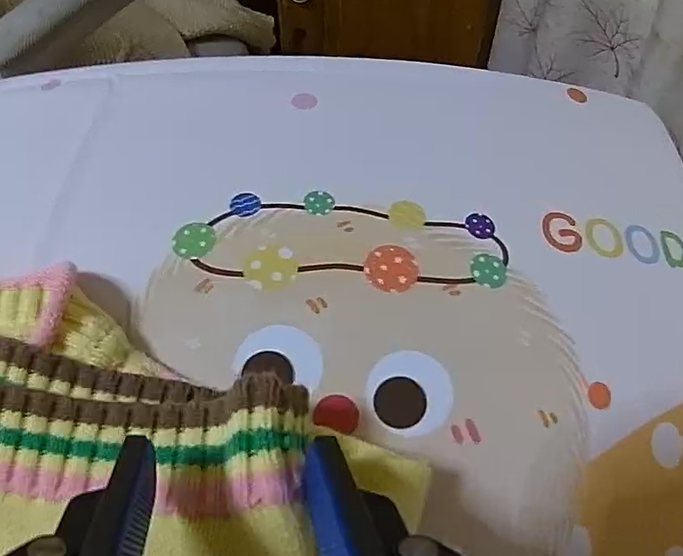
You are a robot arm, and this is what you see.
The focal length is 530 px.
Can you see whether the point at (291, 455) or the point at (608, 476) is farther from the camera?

point at (608, 476)

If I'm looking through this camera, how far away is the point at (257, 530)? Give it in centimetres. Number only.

12

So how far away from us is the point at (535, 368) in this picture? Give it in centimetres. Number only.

18

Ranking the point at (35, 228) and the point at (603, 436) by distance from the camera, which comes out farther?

point at (35, 228)

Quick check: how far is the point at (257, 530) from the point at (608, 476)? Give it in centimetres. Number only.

12

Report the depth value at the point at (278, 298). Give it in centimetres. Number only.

19

